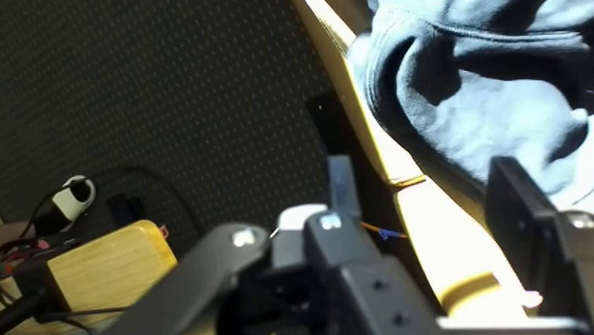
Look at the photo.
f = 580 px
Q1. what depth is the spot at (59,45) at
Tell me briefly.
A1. 1.65 meters or so.

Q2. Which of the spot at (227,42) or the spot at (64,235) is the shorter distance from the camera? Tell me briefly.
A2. The spot at (227,42) is closer to the camera.

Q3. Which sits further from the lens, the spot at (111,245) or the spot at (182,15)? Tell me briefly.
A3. It's the spot at (182,15).

